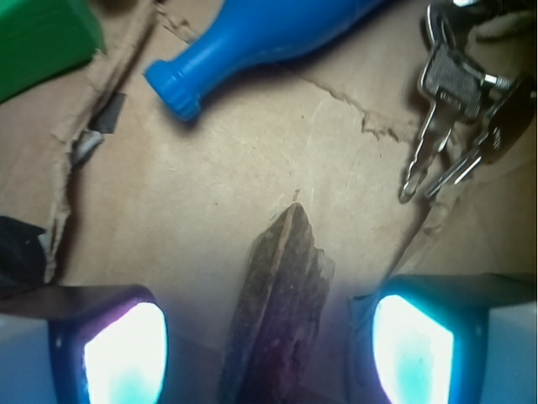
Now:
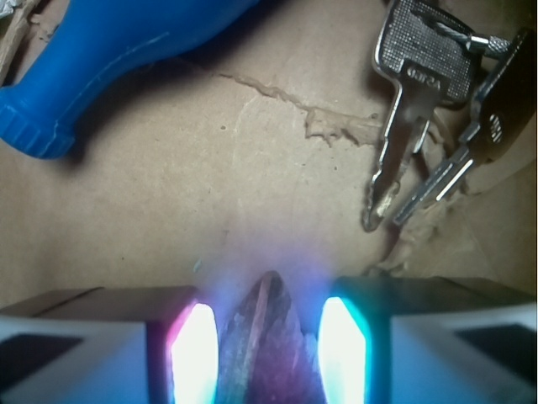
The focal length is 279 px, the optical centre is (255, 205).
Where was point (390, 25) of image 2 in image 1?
[432, 61]
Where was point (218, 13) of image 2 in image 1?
[318, 36]
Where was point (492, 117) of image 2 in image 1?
[495, 130]
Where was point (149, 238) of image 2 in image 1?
[239, 190]
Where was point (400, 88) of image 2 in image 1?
[434, 105]
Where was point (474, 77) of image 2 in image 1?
[482, 104]
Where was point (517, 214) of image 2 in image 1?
[507, 204]
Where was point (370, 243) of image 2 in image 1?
[401, 211]
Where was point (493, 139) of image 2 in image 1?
[494, 146]
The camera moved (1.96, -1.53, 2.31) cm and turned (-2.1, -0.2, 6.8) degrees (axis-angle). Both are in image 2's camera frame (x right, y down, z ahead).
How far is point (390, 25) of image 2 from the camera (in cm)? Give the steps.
In image 1: (432, 61)
Lens distortion: too large to triangulate
Depth by eye ≈ 5.7 cm
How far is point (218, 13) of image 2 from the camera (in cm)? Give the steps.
In image 1: (318, 36)
Lens distortion: too large to triangulate
Depth by eye ≈ 5.3 cm
